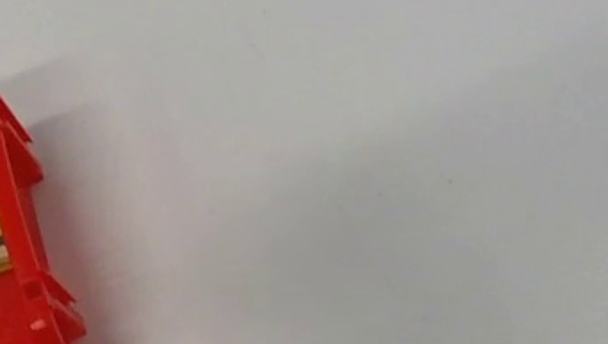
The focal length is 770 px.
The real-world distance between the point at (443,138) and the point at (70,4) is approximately 8.8 inches.
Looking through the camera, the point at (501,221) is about 15.5 inches away.
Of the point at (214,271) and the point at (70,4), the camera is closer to the point at (214,271).
